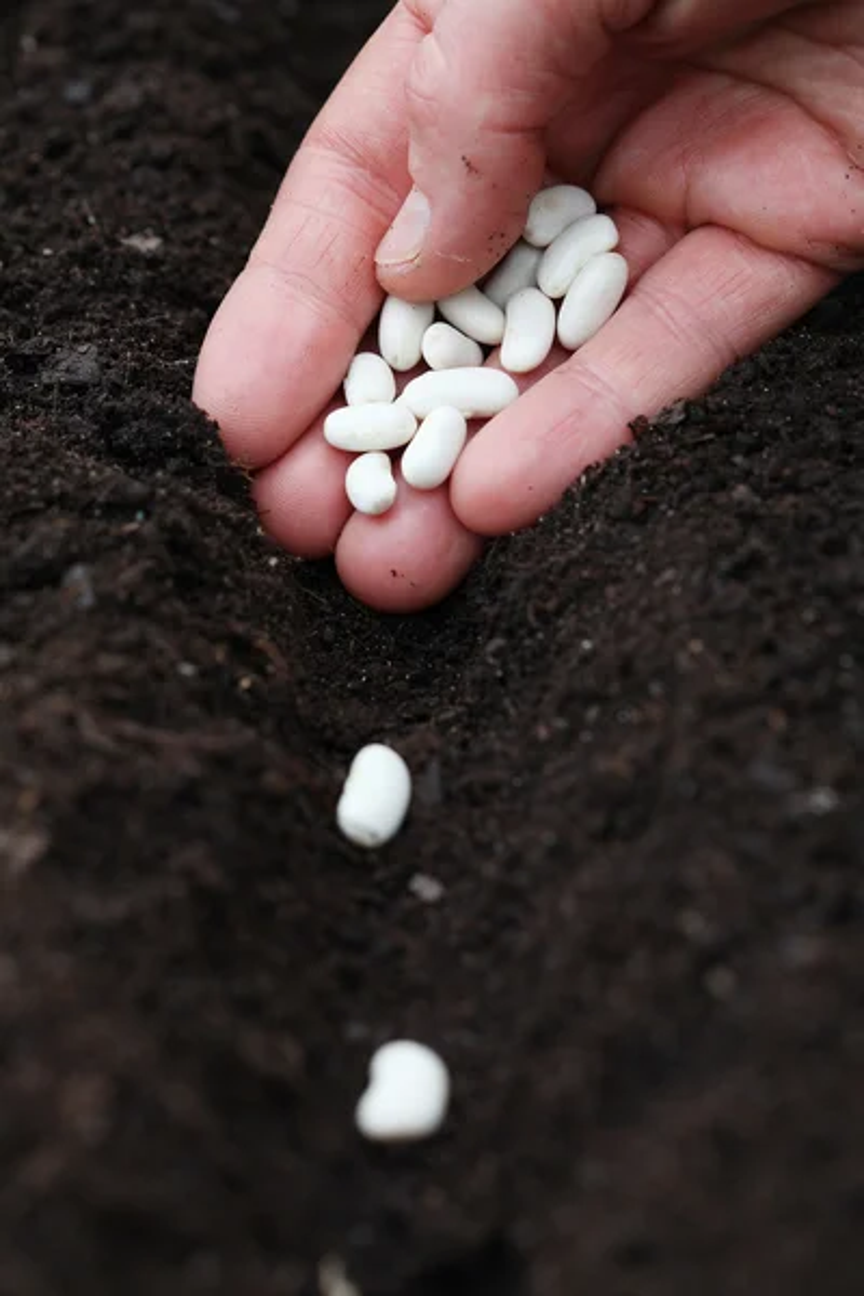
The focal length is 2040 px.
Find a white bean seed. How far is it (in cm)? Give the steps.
Location: (461, 392)
Edge pixels: (400, 396), (517, 389)
Size in the image = √((517 - 400)² + (396 - 389)²) = 117 px
Actual size ≈ 1.6 cm
Distance from the camera = focal length · actual size / size in the image = 2040 · 1.6 / 117 = 27.9 cm
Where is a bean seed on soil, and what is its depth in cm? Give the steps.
Location: (374, 798)
Edge pixels: (363, 845), (385, 746)
Size in the image = √((385 - 363)² + (845 - 746)²) = 101 px
Actual size ≈ 1.2 cm
Distance from the camera = focal length · actual size / size in the image = 2040 · 1.2 / 101 = 24.2 cm
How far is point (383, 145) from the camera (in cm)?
30.3
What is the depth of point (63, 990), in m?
0.209
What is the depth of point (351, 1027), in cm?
22.8
